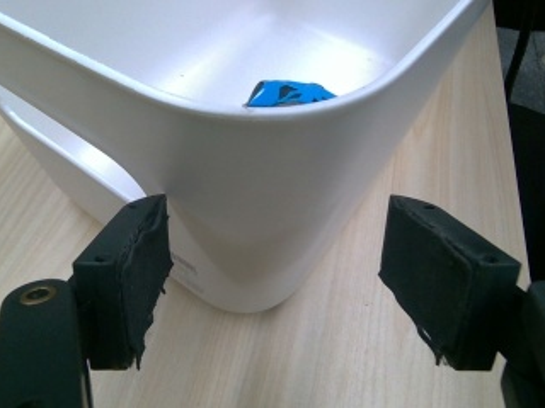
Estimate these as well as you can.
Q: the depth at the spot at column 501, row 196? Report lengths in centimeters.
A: approximately 24.9 cm
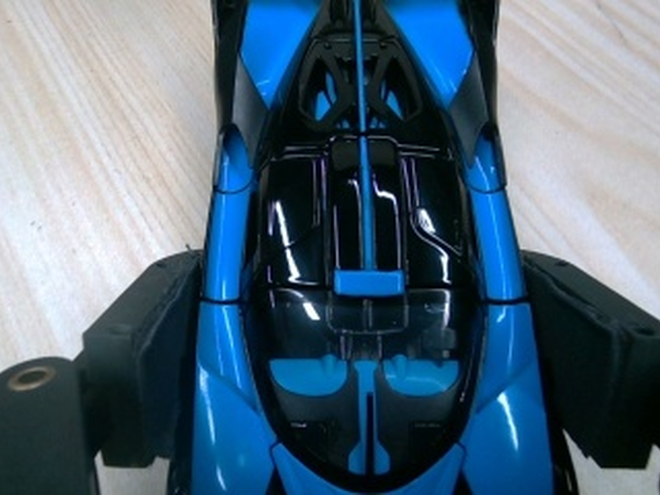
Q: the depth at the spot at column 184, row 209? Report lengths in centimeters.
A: approximately 11.8 cm
